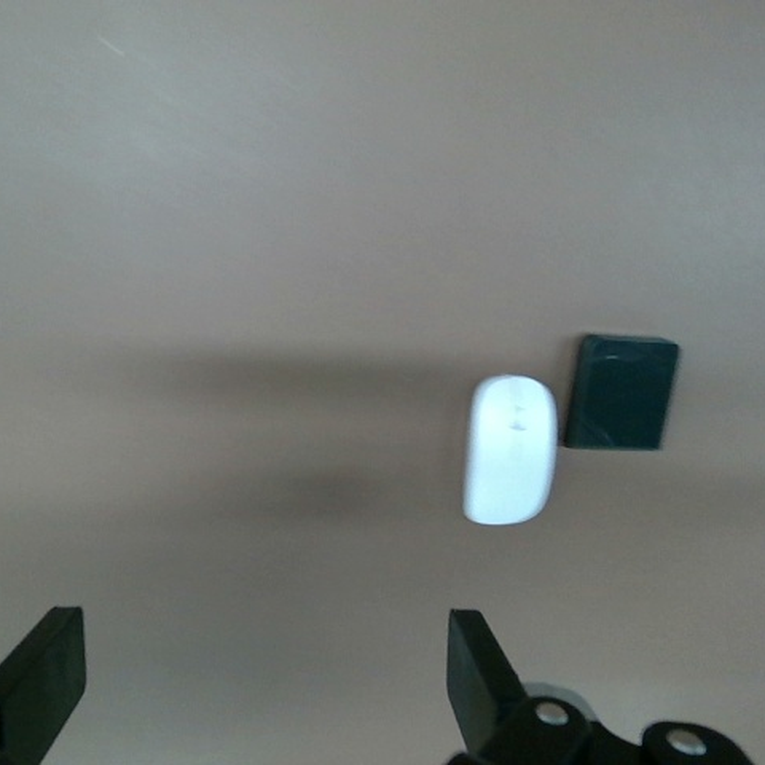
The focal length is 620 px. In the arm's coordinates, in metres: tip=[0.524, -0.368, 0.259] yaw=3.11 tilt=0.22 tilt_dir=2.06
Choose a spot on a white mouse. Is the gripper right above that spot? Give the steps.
White mouse: at (512, 434)
Where the gripper would land: (246, 374)
Error right in the image ≈ 0.178 m
Error up in the image ≈ -0.044 m
Image right, in the arm's axes = (cos(yaw), sin(yaw)) = (cos(3.11), sin(3.11)) = (-1.000, 0.032)
Image up, in the arm's axes = (-sin(yaw), cos(yaw)) = (-0.032, -1.000)
Move = error right · image right + error up · image up = 0.178 · (-1.000, 0.032) + (-0.044) · (-0.032, -1.000) = (-0.177, 0.050) m
Target = tip + move = (0.524, -0.368) + (-0.177, 0.050) = (0.347, -0.318) m
Length of the move = √((-0.177)² + 0.050²) = 0.184 m
Lined up (within 0.02 m)? 0.184 ≥ 0.02, so no
